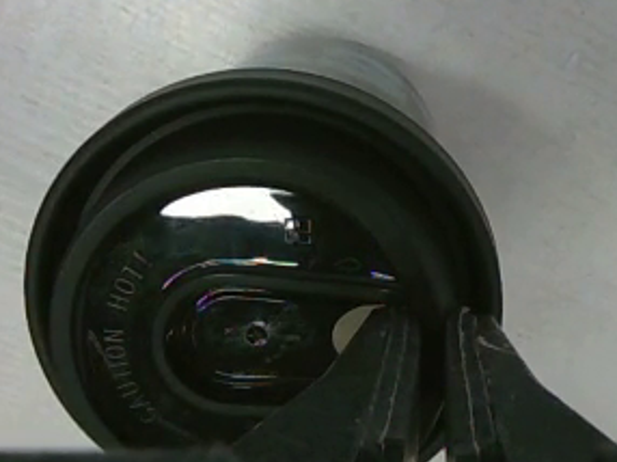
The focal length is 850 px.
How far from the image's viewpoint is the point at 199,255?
0.478 ft

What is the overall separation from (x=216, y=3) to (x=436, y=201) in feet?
0.393

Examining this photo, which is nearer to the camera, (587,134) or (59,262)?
(59,262)

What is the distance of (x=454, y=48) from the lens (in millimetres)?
237

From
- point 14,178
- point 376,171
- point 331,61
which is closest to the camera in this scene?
point 376,171

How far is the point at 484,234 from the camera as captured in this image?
0.492ft

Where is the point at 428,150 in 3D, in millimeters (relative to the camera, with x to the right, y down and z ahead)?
(21, -14, 147)

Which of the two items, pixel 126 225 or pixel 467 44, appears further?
pixel 467 44

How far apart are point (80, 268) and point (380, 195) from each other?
5.1 cm

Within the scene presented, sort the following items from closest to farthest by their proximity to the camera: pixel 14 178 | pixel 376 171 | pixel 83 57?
pixel 376 171
pixel 83 57
pixel 14 178

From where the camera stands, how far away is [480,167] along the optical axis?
0.252 metres

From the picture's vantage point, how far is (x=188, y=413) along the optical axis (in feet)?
0.521

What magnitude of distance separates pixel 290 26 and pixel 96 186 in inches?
4.08

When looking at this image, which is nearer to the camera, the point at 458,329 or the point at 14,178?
the point at 458,329

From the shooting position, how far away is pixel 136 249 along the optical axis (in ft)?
0.483

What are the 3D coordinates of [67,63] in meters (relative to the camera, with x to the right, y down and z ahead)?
(-0.069, -0.049, 0.256)

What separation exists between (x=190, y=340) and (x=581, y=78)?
14.2 cm

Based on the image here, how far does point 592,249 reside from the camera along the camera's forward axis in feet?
0.849

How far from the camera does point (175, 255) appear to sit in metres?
0.146

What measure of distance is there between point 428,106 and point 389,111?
102 millimetres

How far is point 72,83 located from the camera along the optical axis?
259mm

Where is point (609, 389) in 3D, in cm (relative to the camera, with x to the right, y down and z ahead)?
(10.2, 5.4, 28.1)

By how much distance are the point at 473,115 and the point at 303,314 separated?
0.391ft
